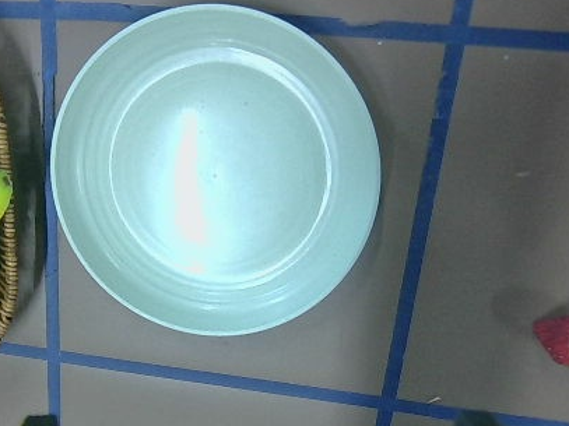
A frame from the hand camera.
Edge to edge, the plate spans 19.6cm.
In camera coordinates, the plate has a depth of 40.1cm.
